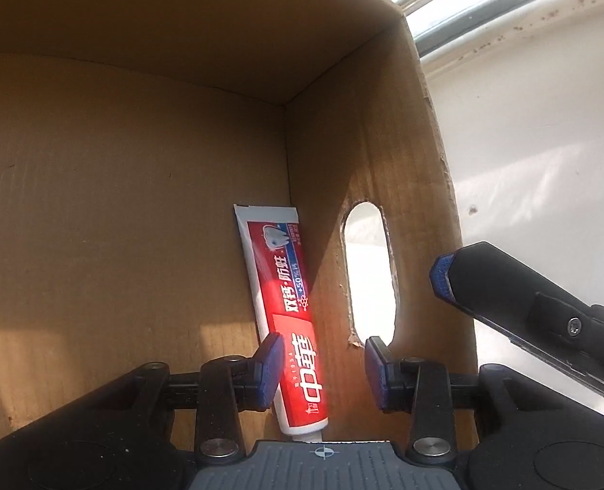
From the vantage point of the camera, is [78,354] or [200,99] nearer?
[78,354]

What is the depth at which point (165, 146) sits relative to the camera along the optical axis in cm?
17.2

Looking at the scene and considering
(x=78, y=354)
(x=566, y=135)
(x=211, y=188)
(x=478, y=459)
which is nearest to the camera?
(x=478, y=459)

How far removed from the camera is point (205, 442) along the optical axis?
6.7 cm

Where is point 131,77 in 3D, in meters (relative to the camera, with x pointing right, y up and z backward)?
(-0.092, 0.091, -0.167)

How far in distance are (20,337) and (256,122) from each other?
173mm

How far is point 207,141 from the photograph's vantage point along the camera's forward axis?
0.622ft

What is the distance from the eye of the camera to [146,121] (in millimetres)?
168

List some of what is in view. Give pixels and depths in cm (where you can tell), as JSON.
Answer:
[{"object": "red toothpaste tube", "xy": [284, 308]}, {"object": "oval handle cutout", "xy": [369, 269]}, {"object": "cardboard box", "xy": [109, 231], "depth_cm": 14.6}]

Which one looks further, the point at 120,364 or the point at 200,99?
the point at 200,99

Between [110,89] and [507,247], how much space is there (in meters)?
0.53

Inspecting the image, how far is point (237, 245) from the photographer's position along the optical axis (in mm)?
188

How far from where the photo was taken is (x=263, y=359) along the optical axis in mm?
112

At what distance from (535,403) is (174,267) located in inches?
5.95

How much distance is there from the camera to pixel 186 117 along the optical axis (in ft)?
0.60

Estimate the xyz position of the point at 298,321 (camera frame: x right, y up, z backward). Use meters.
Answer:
(-0.002, -0.041, -0.192)

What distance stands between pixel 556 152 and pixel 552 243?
0.448 feet

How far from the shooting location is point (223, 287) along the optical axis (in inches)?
6.95
